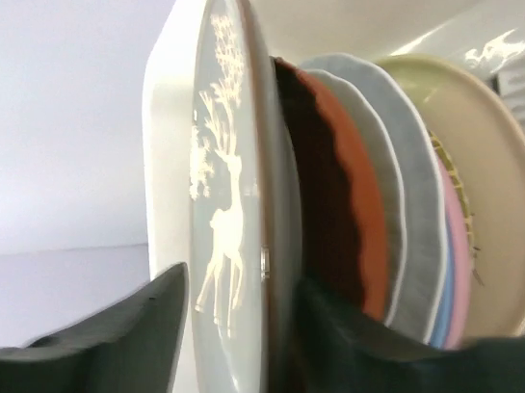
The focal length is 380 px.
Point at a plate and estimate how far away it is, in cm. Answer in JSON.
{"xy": [490, 150], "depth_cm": 18.2}
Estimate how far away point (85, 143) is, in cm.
46.5
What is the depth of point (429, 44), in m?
0.23
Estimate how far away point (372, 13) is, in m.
0.23
